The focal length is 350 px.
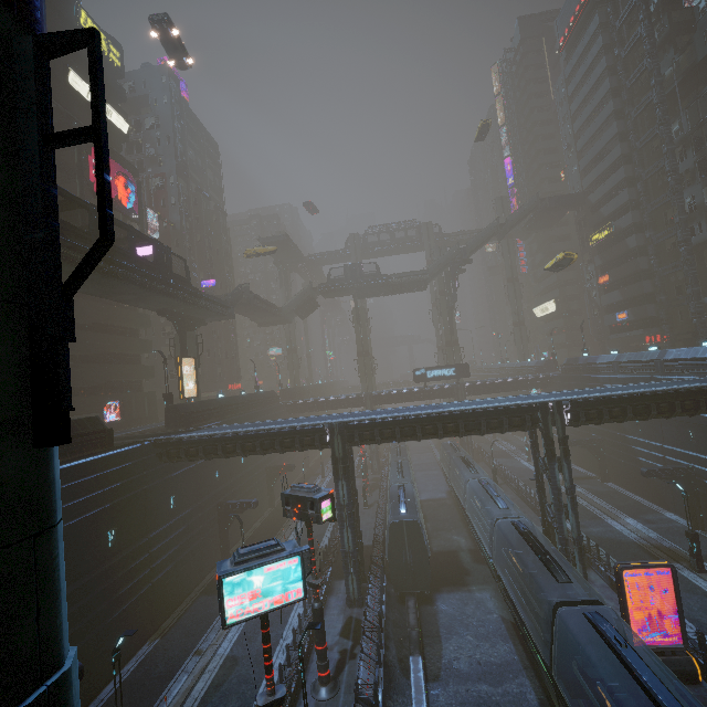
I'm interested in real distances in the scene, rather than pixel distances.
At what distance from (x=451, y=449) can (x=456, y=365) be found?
37.4 feet

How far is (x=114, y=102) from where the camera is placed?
131 ft

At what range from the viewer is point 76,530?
17953 mm

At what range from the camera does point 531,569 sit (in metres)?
19.4

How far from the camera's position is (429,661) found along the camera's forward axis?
19.3 metres

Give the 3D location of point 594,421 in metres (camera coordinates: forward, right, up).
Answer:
(21.59, 14.74, -4.15)

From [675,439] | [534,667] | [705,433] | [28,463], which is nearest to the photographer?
[28,463]

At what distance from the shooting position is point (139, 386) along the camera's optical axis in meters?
40.6

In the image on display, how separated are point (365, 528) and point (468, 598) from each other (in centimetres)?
1230

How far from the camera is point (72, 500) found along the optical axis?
18.0m

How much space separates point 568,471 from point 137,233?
33.6 metres

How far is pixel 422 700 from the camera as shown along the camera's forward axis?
1623 centimetres

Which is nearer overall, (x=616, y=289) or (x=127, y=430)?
(x=127, y=430)

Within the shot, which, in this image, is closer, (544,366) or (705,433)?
(705,433)

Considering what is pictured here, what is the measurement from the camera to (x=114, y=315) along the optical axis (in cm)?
3628

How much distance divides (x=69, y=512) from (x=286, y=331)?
59.6 m

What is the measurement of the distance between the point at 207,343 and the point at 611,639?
53480mm

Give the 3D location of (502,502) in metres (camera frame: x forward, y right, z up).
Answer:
(24.08, 10.12, -10.12)

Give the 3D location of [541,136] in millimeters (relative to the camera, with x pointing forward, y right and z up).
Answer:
(71812, 38263, 44097)

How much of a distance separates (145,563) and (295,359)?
5444cm

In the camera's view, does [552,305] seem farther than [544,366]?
Yes

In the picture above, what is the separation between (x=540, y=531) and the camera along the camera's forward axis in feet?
98.2

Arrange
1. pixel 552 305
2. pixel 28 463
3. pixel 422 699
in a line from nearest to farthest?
pixel 28 463 < pixel 422 699 < pixel 552 305
